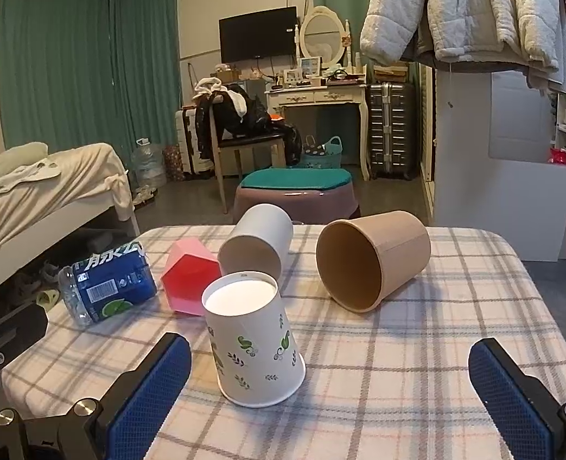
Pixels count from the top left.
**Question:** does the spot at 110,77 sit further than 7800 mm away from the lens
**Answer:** No

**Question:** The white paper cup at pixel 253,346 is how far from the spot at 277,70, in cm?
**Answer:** 289.1 cm

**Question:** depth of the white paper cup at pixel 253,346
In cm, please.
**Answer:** 20.6 cm

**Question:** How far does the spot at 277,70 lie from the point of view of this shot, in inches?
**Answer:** 106.1 in

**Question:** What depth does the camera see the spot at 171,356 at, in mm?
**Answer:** 96 mm

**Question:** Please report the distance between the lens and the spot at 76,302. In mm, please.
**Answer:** 312 mm

